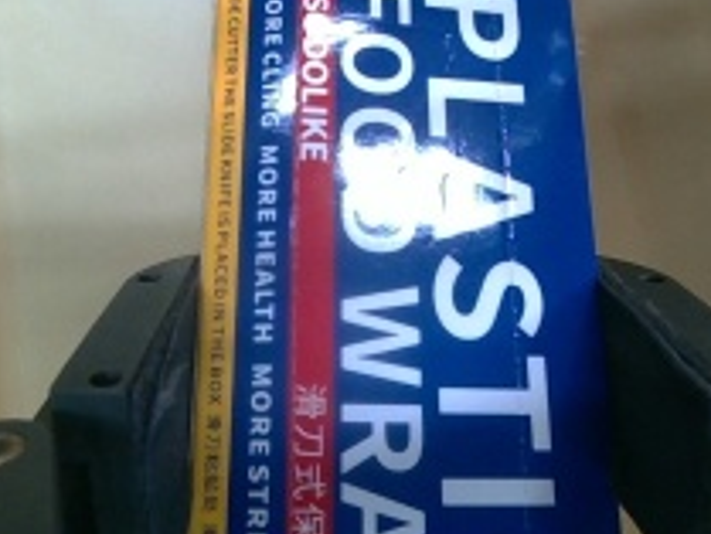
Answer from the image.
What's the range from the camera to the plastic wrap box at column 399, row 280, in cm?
9.0 cm
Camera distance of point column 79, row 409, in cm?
6.8 cm
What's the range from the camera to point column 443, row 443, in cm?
8.6 cm
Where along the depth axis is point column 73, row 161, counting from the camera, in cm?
21.2 cm
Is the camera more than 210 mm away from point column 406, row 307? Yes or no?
No
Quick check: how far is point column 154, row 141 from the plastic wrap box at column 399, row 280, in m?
0.147 m
